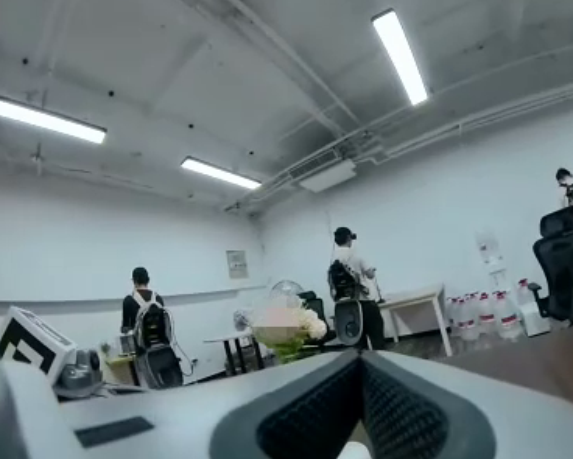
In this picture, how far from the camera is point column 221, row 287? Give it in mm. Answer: 4164
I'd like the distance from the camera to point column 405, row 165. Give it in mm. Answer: 3160
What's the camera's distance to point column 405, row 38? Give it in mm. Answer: 1377
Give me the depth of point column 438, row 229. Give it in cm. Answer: 273.4
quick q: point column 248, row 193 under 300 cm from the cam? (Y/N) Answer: N
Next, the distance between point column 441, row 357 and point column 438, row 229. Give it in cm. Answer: 168.3
